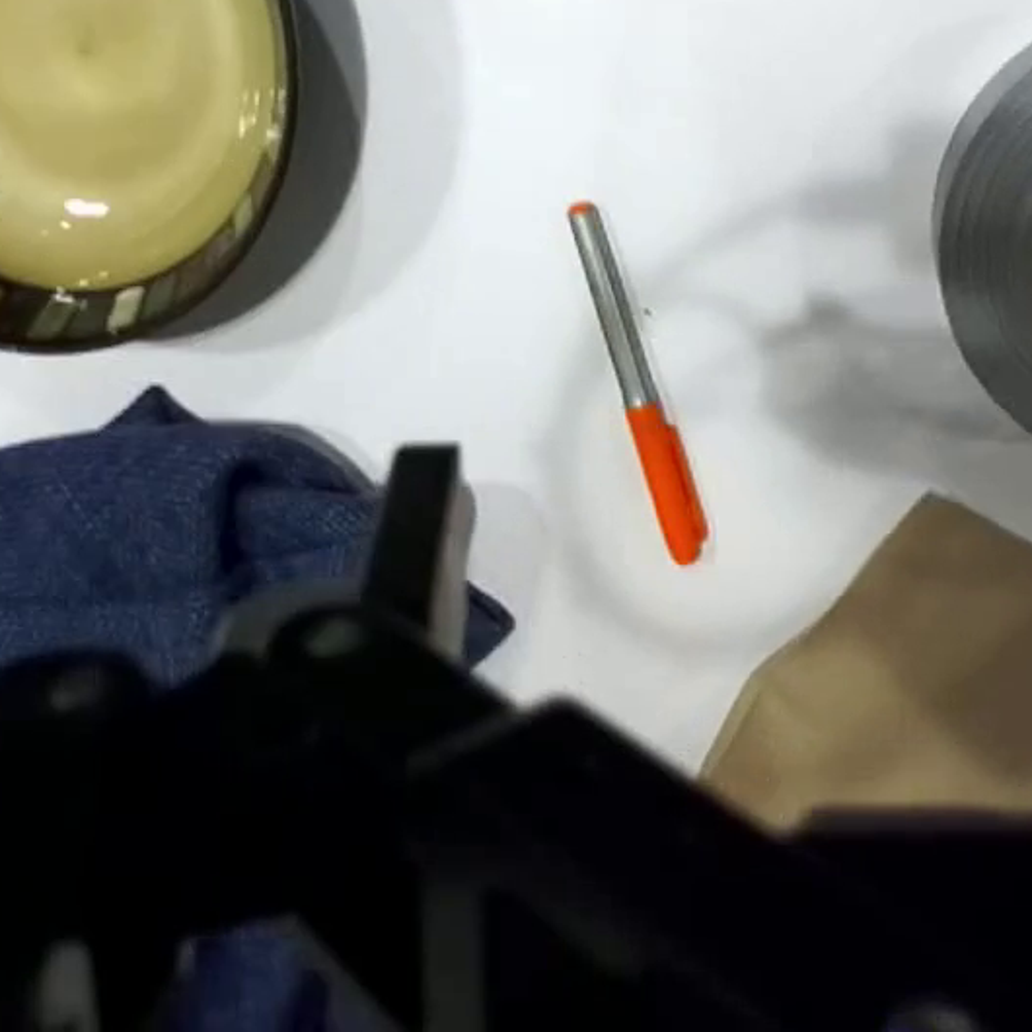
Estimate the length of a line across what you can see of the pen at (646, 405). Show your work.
Physical span: about 14.1 cm
Opposite edges: (585, 202), (694, 564)
Span in the image = sqrt((694 - 585)^2 + (564 - 202)^2) = 378 px
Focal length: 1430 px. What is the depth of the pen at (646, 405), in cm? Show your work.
Distance = focal length * physical span / span in the image = 1430 * 14.1 / 378 = 53.3 cm
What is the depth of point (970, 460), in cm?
51.4
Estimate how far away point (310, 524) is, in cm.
51.2
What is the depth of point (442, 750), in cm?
9.5
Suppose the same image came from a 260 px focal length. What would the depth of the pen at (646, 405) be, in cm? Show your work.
Distance = focal length * physical span / span in the image = 260 * 14.1 / 378 = 9.7 cm
